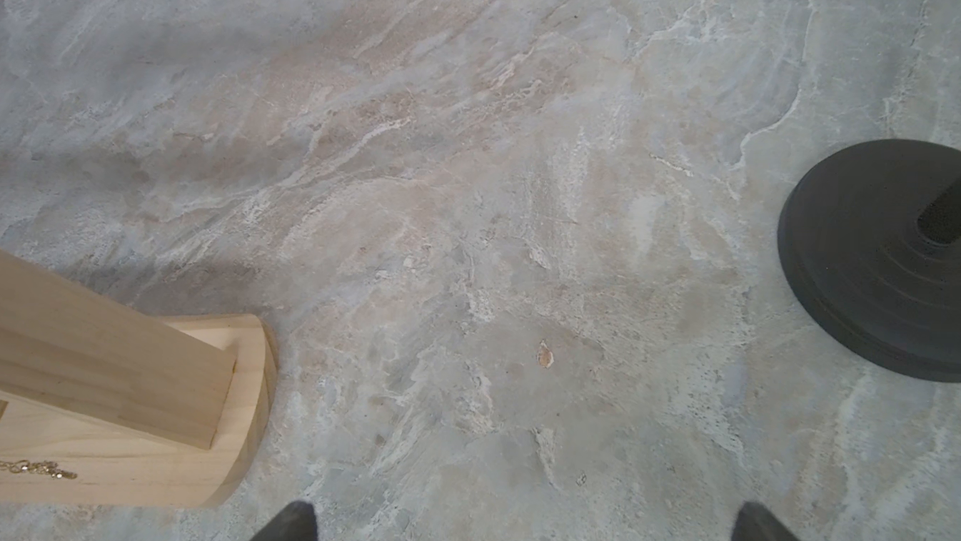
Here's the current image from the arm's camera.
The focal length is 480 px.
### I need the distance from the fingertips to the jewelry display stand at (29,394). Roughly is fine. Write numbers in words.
One hundred seventy millimetres

